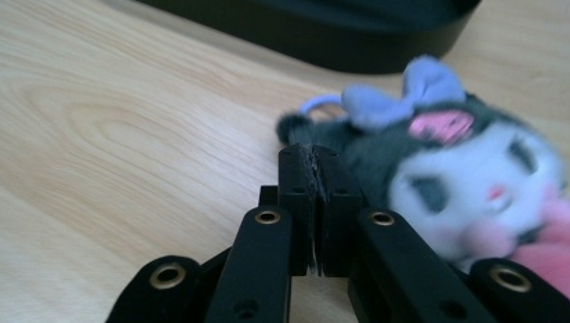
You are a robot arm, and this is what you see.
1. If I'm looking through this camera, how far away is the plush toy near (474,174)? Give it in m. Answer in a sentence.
In camera coordinates, the plush toy near (474,174) has a depth of 0.080 m.
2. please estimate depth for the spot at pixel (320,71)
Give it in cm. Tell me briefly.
The spot at pixel (320,71) sits 17.7 cm from the camera.
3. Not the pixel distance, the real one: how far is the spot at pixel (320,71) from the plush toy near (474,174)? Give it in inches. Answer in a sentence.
The spot at pixel (320,71) and the plush toy near (474,174) sit about 4.6 in from each other.
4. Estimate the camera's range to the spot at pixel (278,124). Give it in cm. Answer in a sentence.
The distance between the lens and the spot at pixel (278,124) is 15.2 cm.
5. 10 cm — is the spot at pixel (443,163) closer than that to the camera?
Yes
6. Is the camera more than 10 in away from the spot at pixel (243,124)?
No
